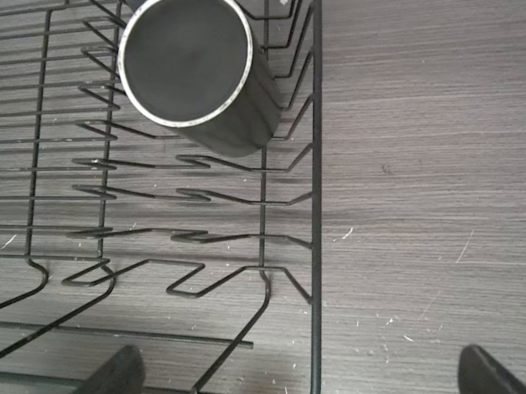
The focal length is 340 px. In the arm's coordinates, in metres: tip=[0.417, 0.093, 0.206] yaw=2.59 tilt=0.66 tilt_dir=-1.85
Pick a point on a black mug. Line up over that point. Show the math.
Black mug: pixel (192, 63)
Spot straight below the gripper: (355, 275)
Offset right in the image ~ -0.083 m
Offset up in the image ~ 0.122 m
Image right, in the arm's axes = (cos(yaw), sin(yaw)) = (cos(2.59), sin(2.59)) = (-0.852, 0.524)
Image up, in the arm's axes = (-sin(yaw), cos(yaw)) = (-0.524, -0.852)
Move = offset right * image right + offset up * image up = -0.083 * (-0.852, 0.524) + 0.122 * (-0.524, -0.852) = (0.007, -0.147) m
New position = tip + move = (0.417, 0.093) + (0.007, -0.147) = (0.424, -0.054) m
Distance to move = sqrt(0.007**2 + (-0.147)**2) = 0.147 m
Lined up to begin with (within 0.02 m)? 0.147 >= 0.02, so no
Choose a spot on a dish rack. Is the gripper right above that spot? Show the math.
Dish rack: pixel (9, 163)
Spot straight below the gripper: (355, 275)
Offset right in the image ~ -0.349 m
Offset up in the image ~ 0.093 m
Image right, in the arm's axes = (cos(yaw), sin(yaw)) = (cos(2.59), sin(2.59)) = (-0.852, 0.524)
Image up, in the arm's axes = (-sin(yaw), cos(yaw)) = (-0.524, -0.852)
Move = offset right * image right + offset up * image up = -0.349 * (-0.852, 0.524) + 0.093 * (-0.524, -0.852) = (0.249, -0.262) m
New position = tip + move = (0.417, 0.093) + (0.249, -0.262) = (0.666, -0.169) m
Distance to move = sqrt(0.249**2 + (-0.262)**2) = 0.361 m
Lined up (within 0.02 m)? 0.361 >= 0.02, so no
